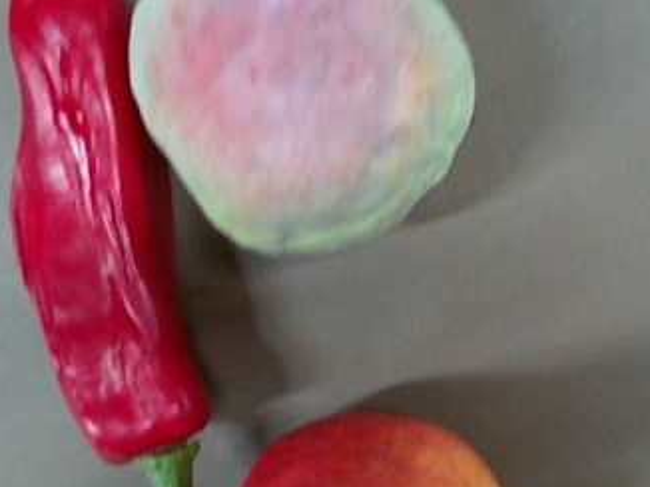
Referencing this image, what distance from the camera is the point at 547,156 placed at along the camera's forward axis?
198 mm

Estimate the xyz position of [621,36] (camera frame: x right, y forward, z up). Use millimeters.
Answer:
(73, 188, 51)

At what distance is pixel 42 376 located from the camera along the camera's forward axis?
256 mm

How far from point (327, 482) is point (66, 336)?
85 millimetres

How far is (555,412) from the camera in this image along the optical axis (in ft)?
0.680

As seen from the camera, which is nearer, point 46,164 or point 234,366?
point 46,164

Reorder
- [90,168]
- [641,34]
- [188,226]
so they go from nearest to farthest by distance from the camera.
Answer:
[641,34]
[90,168]
[188,226]

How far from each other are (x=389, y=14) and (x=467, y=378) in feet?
0.345

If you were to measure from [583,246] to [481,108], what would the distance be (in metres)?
0.045

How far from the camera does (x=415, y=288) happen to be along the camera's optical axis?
0.214 metres

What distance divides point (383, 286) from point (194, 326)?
61 mm

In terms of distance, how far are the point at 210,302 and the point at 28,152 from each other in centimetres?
6.3

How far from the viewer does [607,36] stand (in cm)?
18.9

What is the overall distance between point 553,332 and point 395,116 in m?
0.085

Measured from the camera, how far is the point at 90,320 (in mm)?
213

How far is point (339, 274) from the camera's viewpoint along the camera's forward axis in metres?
0.220

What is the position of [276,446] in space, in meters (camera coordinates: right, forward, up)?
(-0.013, 0.200, -0.053)

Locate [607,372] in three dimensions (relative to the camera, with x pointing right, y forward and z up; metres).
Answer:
(0.077, 0.201, -0.035)

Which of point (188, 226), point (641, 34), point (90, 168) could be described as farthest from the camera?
point (188, 226)

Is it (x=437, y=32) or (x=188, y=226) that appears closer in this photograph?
(x=437, y=32)

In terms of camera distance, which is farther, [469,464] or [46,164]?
[46,164]

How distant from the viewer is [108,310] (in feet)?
0.697

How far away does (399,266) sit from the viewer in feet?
0.703
